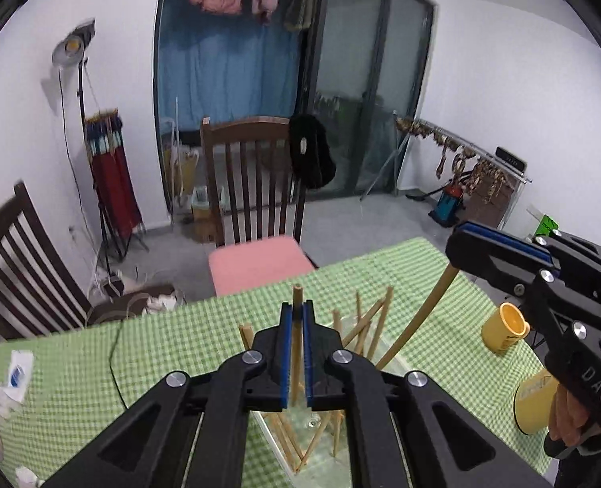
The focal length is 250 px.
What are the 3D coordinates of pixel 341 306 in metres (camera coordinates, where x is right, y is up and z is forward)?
(0.083, -0.125, 0.475)

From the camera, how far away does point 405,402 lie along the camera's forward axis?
6.1 cm

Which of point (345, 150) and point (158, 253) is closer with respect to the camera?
point (158, 253)

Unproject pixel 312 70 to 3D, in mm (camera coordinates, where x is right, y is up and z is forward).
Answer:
(91, 1255, 1446)

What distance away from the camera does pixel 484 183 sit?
1.434 m

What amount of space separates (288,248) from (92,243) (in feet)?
4.309

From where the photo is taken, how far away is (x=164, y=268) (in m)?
1.418

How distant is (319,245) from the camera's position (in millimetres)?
1794

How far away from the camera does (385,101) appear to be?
74.48 inches

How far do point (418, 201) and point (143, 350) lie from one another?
2888 millimetres

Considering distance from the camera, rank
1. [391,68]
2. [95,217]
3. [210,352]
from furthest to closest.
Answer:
1. [391,68]
2. [95,217]
3. [210,352]

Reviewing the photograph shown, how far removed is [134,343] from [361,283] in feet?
1.584

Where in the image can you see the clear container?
(398, 362)

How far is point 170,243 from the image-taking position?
160.2cm

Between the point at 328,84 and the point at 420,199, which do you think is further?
the point at 420,199

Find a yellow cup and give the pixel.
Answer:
(505, 327)

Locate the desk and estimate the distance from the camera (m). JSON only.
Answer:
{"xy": [178, 338], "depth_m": 0.373}

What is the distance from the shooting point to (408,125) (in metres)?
1.682

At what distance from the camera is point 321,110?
70.16 inches

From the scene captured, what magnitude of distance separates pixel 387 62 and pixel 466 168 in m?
1.138
